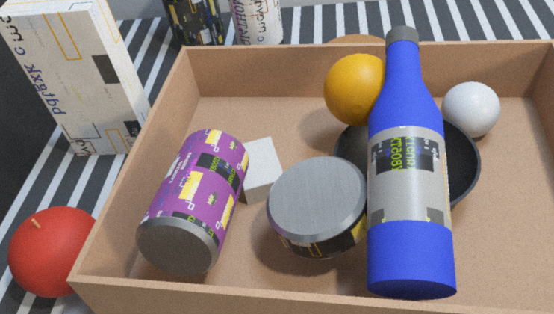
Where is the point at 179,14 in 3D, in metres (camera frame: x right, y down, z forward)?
(-0.129, -0.188, 0.617)

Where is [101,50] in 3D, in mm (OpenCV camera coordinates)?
(-164, -100, 438)

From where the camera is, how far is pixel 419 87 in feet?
1.240

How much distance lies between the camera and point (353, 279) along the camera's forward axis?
396 millimetres

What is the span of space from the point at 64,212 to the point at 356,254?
254mm

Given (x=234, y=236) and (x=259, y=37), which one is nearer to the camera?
(x=234, y=236)

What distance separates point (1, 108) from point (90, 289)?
1.621 ft

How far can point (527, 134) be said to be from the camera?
48.2 cm

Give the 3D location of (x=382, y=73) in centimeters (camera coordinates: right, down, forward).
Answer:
(9.5, -7.5, 42.0)

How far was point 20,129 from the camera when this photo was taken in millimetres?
759

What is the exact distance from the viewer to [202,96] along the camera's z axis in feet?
1.936

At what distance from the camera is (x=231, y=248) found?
43.2cm

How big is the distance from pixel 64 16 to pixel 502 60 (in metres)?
0.433

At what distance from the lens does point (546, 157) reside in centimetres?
45.8

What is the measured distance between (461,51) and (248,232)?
289 mm

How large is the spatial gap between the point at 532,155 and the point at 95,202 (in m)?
0.450

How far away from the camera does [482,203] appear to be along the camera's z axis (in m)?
0.431

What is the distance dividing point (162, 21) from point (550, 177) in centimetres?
58.5

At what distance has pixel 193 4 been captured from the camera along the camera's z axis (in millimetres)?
607
